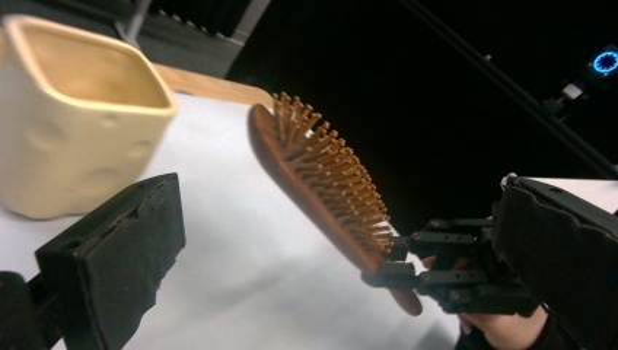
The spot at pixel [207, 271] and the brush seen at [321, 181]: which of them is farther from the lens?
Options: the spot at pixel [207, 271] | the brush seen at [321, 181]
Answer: the spot at pixel [207, 271]
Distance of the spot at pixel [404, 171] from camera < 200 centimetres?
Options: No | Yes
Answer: Yes
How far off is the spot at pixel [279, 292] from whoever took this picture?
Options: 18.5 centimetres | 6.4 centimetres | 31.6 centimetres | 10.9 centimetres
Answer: 31.6 centimetres
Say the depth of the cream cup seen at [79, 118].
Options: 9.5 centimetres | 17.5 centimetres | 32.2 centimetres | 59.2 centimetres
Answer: 17.5 centimetres
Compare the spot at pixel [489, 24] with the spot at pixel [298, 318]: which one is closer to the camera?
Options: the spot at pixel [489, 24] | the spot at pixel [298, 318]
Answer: the spot at pixel [298, 318]
